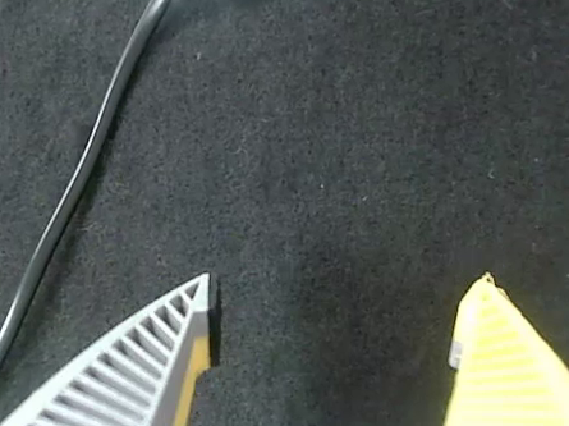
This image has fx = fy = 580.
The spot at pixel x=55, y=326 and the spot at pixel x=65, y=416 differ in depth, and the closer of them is the spot at pixel x=65, y=416.
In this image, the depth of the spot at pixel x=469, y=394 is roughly 0.101 m.
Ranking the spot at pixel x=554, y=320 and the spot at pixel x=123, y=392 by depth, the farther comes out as the spot at pixel x=554, y=320.
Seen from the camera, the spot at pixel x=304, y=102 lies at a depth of 0.164 m.
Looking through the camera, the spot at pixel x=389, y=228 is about 0.152 m away.
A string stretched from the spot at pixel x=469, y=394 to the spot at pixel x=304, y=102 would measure 0.091 m.
